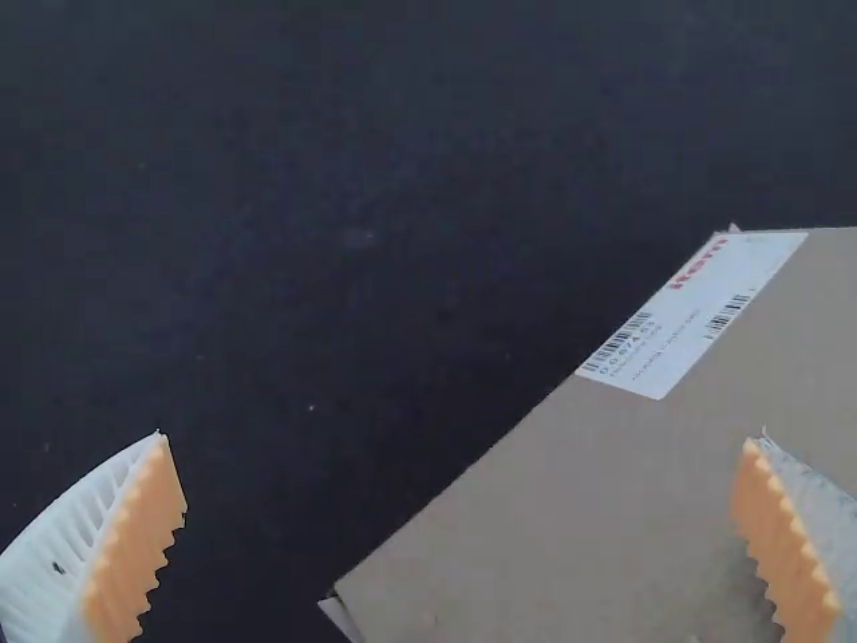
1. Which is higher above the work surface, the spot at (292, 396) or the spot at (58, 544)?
The spot at (58, 544).
